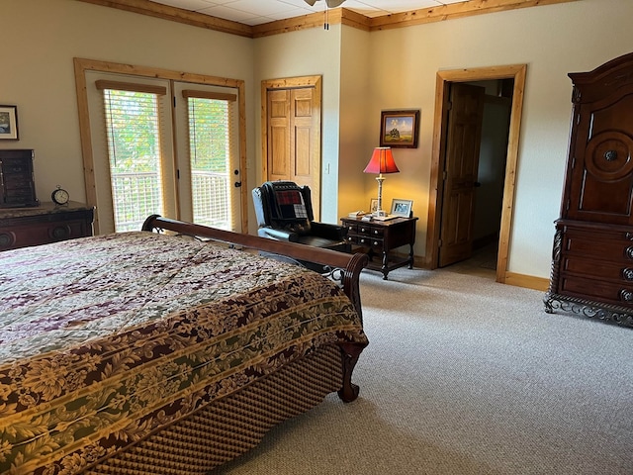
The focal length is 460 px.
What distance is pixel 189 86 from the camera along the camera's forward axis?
5293 millimetres

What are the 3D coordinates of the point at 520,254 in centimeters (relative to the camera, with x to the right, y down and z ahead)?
(208, 18, 469)

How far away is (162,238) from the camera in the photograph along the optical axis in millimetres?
3105

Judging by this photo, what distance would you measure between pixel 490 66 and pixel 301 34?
2174 mm

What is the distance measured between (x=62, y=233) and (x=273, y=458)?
2.80m

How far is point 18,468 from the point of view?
1283 mm

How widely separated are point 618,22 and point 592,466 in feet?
11.9

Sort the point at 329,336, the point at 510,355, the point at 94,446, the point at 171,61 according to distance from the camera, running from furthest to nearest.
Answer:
the point at 171,61 → the point at 510,355 → the point at 329,336 → the point at 94,446

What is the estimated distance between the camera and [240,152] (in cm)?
596

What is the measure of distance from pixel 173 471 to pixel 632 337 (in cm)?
349

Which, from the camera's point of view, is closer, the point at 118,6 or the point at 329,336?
the point at 329,336

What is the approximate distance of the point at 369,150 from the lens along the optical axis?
5664mm

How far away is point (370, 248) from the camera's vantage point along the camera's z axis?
507cm

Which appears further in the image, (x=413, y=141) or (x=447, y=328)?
(x=413, y=141)

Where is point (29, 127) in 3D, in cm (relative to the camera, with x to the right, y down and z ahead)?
(-257, -99, 413)

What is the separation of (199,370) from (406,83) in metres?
4.40

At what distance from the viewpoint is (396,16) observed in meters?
5.11

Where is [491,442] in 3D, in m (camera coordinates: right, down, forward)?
(0.87, 1.02, 2.30)

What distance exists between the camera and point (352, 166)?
550 cm

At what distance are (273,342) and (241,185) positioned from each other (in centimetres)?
425

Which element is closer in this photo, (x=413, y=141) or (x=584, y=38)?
(x=584, y=38)

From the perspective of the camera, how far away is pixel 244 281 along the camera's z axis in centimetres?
219

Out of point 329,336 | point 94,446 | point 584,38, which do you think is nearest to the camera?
point 94,446
